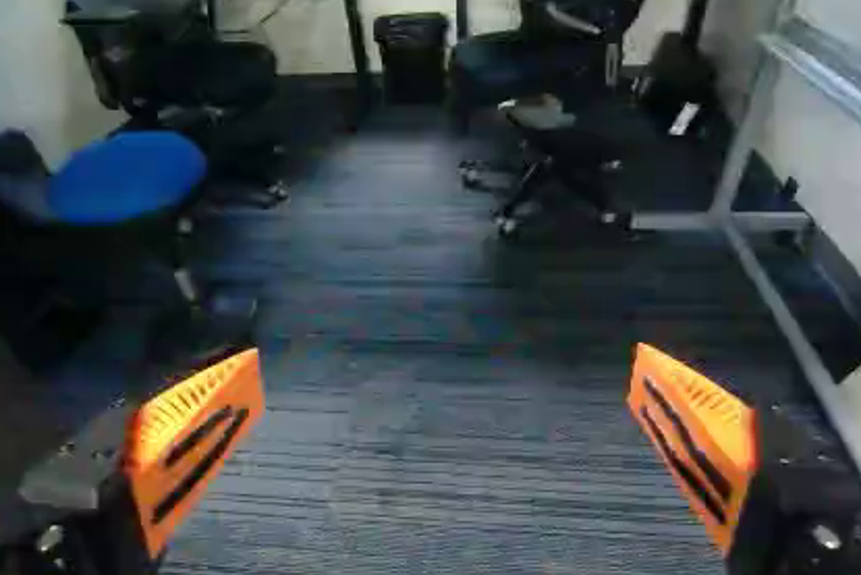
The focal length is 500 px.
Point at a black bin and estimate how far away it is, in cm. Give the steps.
Pixel: (413, 61)
Endpoints: (410, 13), (410, 104)
Size in pixels = 104 - 13 = 91 px
True size ~ 43.5 cm
Distance from the camera = focal length * true size / size in pixels = 500 * 43.5 / 91 = 239.0 cm
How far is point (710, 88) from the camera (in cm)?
206.1
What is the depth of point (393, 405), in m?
1.20
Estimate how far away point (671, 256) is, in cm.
156.1
